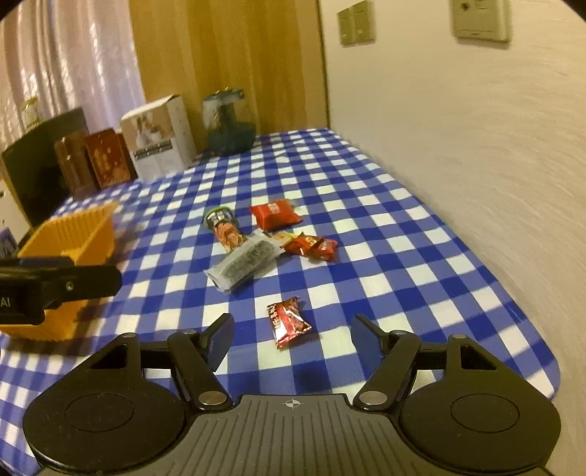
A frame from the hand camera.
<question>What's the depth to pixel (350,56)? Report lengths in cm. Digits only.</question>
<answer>48</answer>
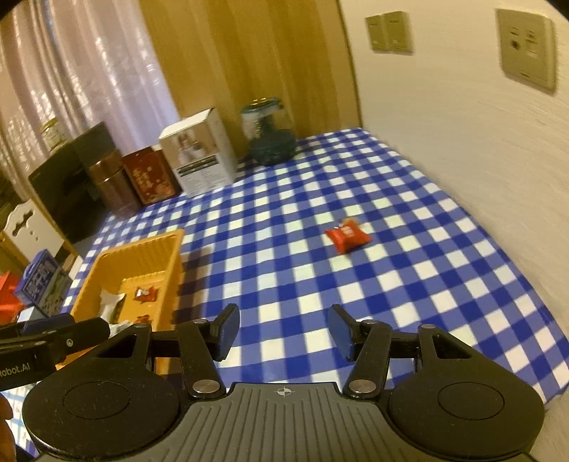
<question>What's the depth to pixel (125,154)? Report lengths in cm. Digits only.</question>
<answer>144</answer>
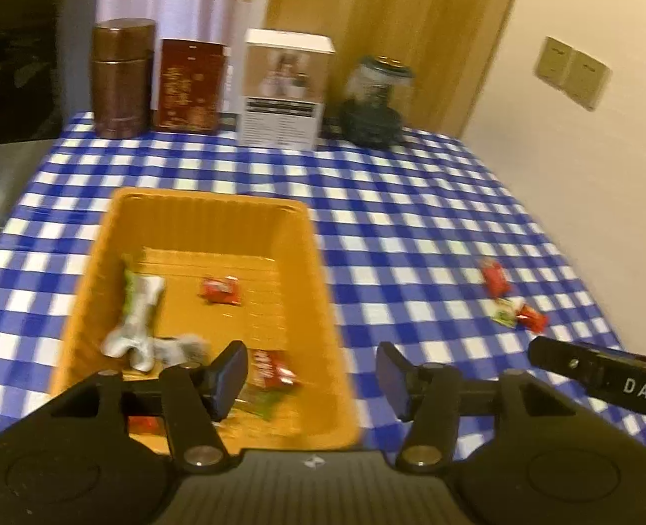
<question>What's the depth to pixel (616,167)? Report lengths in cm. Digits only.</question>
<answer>46</answer>
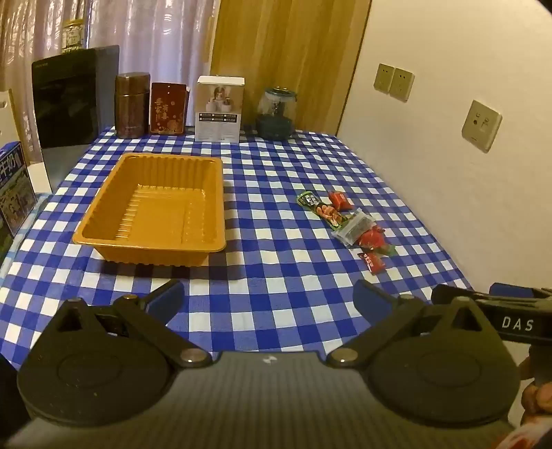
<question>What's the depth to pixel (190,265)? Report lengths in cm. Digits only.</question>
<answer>36</answer>
